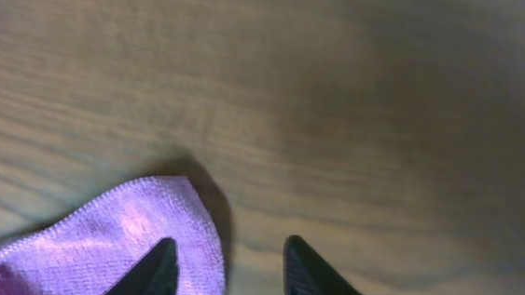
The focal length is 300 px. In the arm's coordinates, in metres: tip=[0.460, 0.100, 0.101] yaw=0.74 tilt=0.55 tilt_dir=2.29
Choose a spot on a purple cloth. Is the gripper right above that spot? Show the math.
Purple cloth: at (37, 275)
Where the gripper would land: (224, 222)
Gap right in the image ≈ -0.121 m
Gap up in the image ≈ -0.036 m
Image right, in the arm's axes = (cos(yaw), sin(yaw)) = (cos(0.74), sin(0.74)) = (0.738, 0.674)
Image up, in the arm's axes = (-sin(yaw), cos(yaw)) = (-0.674, 0.738)
Move = gap right × image right + gap up × image up = -0.121 × (0.738, 0.674) + (-0.036) × (-0.674, 0.738) = (-0.065, -0.108) m
New position = tip + move = (0.460, 0.100) + (-0.065, -0.108) = (0.395, -0.008) m
Distance to move = √((-0.065)² + (-0.108)²) = 0.126 m
Lined up (within 0.02 m)? 0.126 ≥ 0.02, so no
